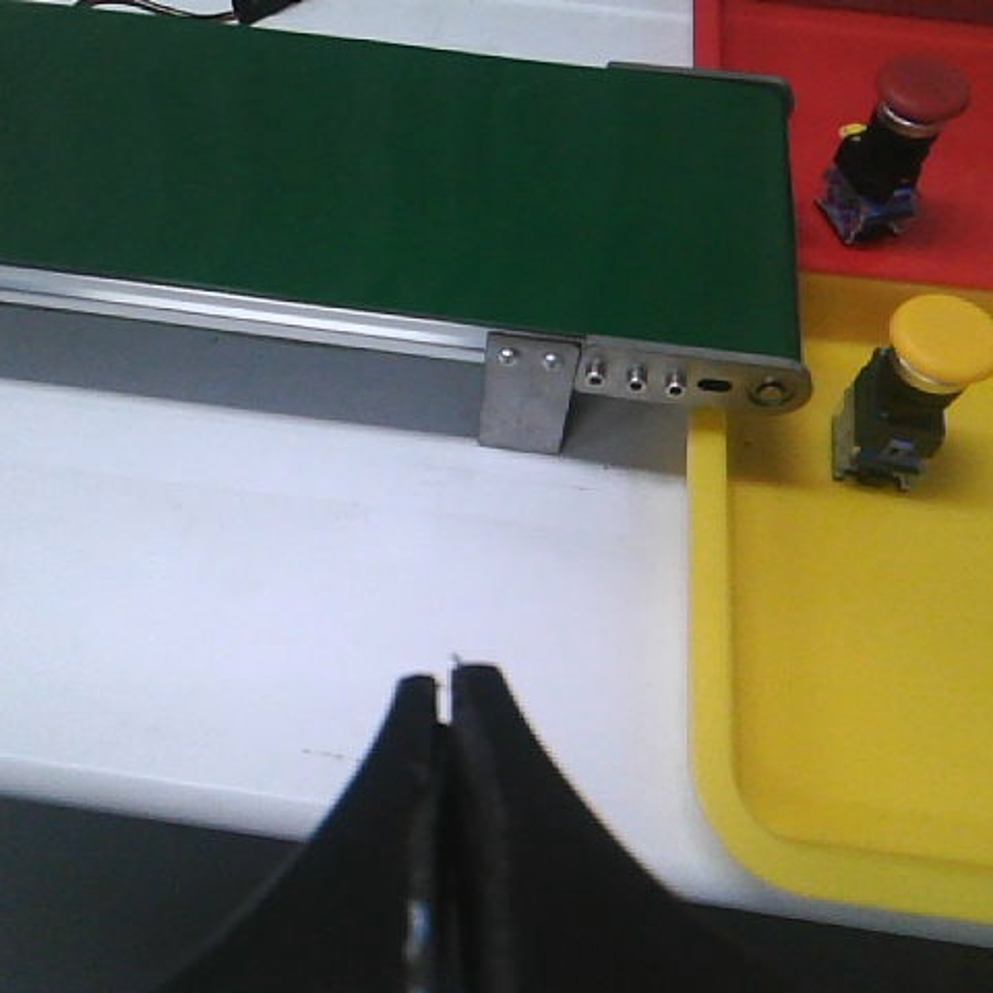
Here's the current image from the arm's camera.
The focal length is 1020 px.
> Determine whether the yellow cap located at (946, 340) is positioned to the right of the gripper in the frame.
yes
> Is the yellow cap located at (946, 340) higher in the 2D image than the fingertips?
yes
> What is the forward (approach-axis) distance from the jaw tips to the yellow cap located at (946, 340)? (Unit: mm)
243 millimeters
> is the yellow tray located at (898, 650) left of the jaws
no
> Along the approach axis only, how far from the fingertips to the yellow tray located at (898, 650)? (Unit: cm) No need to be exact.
22 centimeters
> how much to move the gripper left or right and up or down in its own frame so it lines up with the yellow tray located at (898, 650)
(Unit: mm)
159 millimeters to the right / 116 millimeters down
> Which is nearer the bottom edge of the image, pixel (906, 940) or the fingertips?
pixel (906, 940)
